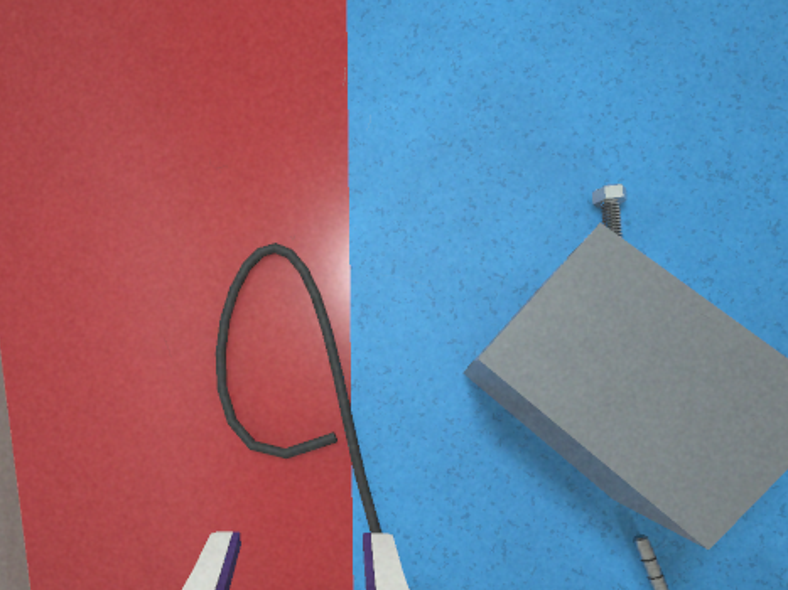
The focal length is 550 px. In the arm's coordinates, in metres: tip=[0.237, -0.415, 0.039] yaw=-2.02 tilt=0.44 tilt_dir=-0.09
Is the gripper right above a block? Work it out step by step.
Block: pixel (653, 390)
Spot straight below the gripper: (358, 478)
Error right in the image ≈ 0.101 m
Error up in the image ≈ 0.039 m
Image right, in the arm's axes = (cos(yaw), sin(yaw)) = (cos(-2.02), sin(-2.02)) = (-0.434, -0.901)
Image up, in the arm's axes = (-sin(yaw), cos(yaw)) = (0.901, -0.434)
Move = error right × image right + error up × image up = 0.101 × (-0.434, -0.901) + 0.039 × (0.901, -0.434) = (-0.009, -0.108) m
Target = tip + move = (0.237, -0.415) + (-0.009, -0.108) = (0.228, -0.523) m
Length of the move = √((-0.009)² + (-0.108)²) = 0.108 m
Lined up (within 0.02 m)? 0.108 ≥ 0.02, so no
